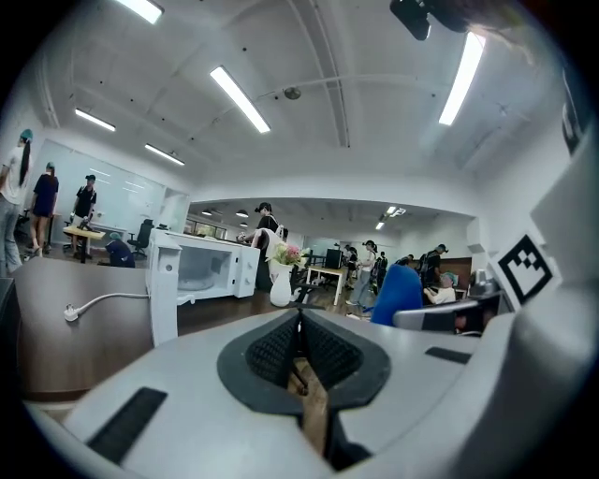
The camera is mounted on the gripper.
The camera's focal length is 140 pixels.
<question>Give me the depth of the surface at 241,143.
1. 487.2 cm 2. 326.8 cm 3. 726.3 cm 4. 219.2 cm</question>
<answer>2</answer>
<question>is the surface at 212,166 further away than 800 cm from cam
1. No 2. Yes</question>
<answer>1</answer>
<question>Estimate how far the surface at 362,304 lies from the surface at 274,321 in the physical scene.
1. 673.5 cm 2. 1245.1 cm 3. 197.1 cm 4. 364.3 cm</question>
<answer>4</answer>
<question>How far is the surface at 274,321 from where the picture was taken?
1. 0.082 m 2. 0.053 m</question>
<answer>1</answer>
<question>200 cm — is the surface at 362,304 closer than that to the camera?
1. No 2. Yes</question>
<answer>1</answer>
